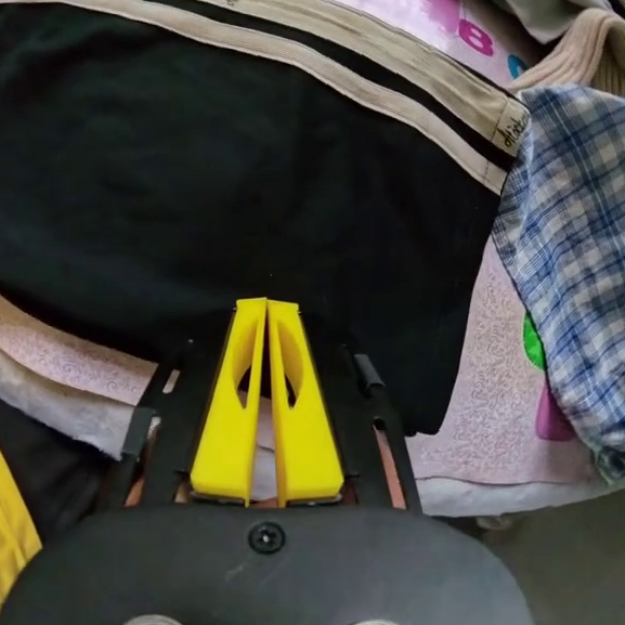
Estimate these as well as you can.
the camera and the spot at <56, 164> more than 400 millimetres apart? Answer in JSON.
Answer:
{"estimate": false}
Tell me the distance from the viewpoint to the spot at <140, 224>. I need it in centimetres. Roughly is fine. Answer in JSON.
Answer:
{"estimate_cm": 18}
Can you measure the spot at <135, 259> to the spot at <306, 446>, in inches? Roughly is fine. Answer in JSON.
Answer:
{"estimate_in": 7}
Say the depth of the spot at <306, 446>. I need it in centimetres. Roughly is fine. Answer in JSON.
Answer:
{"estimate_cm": 7}
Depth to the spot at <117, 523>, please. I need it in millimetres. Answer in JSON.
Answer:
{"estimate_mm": 39}
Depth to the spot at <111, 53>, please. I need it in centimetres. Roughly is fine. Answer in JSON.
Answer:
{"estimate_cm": 16}
